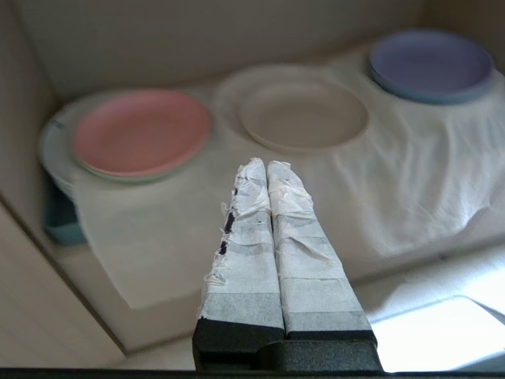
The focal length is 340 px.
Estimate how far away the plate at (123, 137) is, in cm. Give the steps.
Actual span ~ 19.9 cm
Opposite edges: (73, 147), (210, 122)
Span in pixels = sqrt((210 - 73)**2 + (147 - 122)**2) = 139 px
Distance = focal length * actual span / span in pixels = 340 * 19.9 / 139 = 48.7 cm
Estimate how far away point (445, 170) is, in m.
0.570
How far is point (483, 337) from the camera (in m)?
0.532
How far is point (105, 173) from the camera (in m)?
0.445
